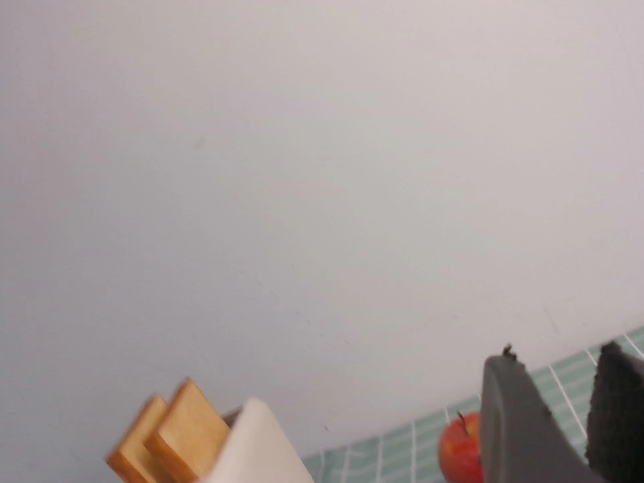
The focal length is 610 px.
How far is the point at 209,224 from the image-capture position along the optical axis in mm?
763

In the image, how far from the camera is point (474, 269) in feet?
2.494

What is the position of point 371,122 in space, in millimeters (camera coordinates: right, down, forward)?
(58, -139, 715)

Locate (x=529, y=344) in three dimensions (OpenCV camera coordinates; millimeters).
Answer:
(265, 132, 780)

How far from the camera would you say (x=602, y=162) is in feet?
2.332

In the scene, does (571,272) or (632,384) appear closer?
(632,384)

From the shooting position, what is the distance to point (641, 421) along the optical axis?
88 millimetres

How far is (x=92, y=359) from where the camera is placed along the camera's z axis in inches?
32.44

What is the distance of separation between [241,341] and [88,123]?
333 mm

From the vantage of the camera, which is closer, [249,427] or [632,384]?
[632,384]

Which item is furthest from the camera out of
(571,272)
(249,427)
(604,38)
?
(571,272)

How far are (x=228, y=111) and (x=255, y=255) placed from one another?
0.181 meters

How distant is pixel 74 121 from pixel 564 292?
0.634 meters

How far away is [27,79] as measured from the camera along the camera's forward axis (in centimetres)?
72.2

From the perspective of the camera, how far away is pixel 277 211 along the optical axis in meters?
0.753

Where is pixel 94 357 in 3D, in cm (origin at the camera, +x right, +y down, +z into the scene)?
(-30.9, 15.8, 82.3)

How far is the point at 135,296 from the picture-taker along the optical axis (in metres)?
0.795

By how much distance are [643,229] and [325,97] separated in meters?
0.409

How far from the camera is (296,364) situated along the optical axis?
2.676 ft

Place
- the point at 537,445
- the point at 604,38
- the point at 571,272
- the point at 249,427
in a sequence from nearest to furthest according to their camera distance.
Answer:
the point at 537,445, the point at 249,427, the point at 604,38, the point at 571,272

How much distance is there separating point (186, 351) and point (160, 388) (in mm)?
67

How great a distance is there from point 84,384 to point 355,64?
1.828ft

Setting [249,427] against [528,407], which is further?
[249,427]
